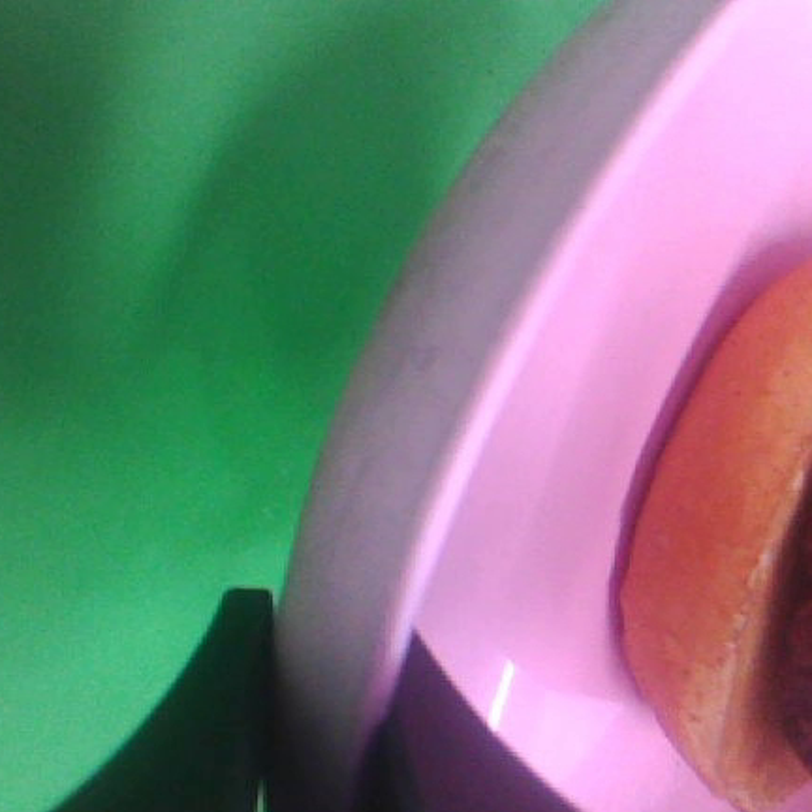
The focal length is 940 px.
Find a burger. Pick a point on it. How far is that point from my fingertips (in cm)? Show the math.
Where the fingertips would meet: at (305, 658), depth ≈ 12.0 cm
Burger: at (762, 591), depth ≈ 13.6 cm
Forward = object depth − fingertip depth = 13.6 − 12.0 = 1.6 cm
Right of the fingertips ≈ 6.6 cm
Down from the fingertips ≈ -0.6 cm
Distance = √(forward² + right² + down²) = √(1.6² + 6.6² + (-0.6)²) = 6.8 cm
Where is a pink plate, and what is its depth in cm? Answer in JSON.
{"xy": [707, 143], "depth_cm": 13.1}
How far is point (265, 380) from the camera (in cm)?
21.1
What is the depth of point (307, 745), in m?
0.09
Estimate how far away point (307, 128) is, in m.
0.20
